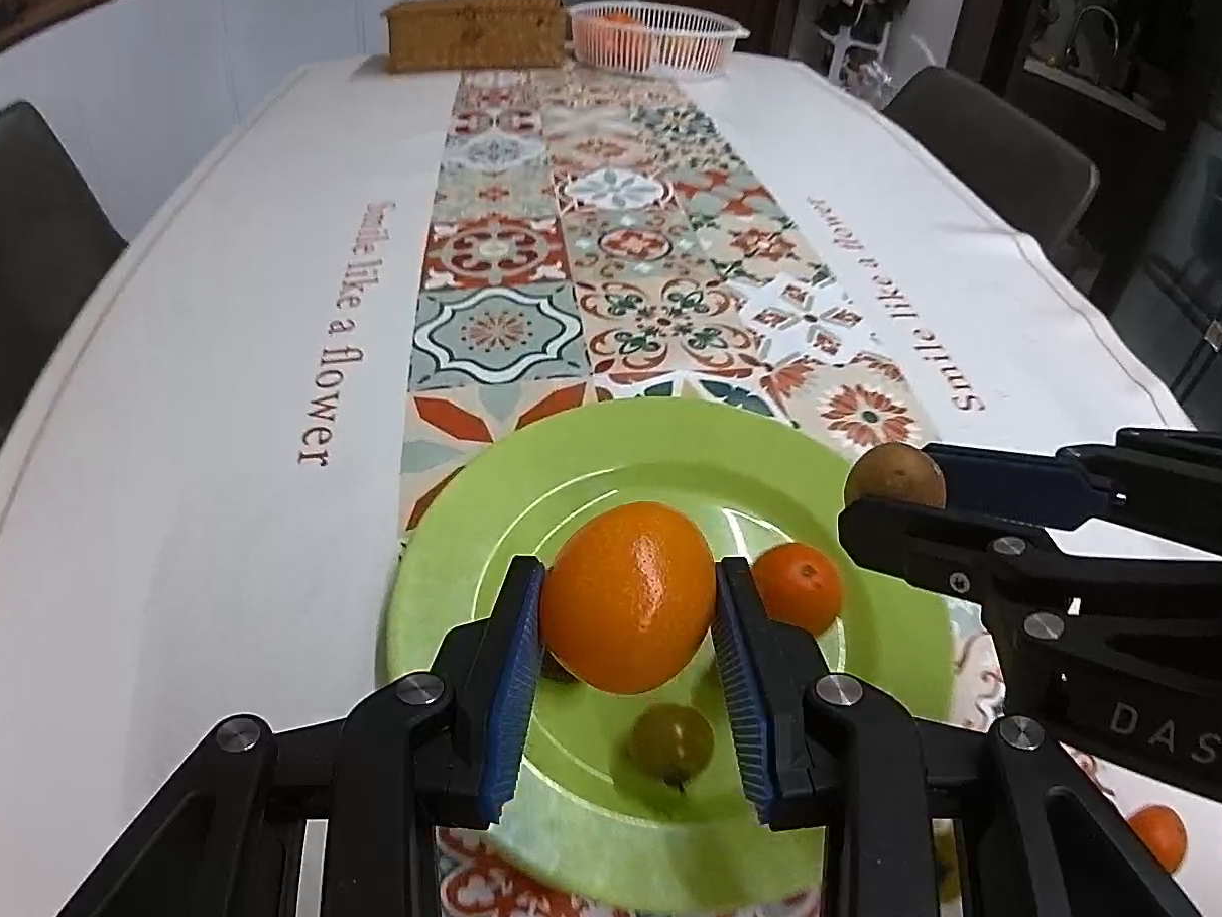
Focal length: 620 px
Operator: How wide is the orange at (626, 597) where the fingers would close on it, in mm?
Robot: 30 millimetres
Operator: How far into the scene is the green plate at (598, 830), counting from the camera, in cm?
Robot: 16.6 centimetres
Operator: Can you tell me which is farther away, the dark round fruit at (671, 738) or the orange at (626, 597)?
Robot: the dark round fruit
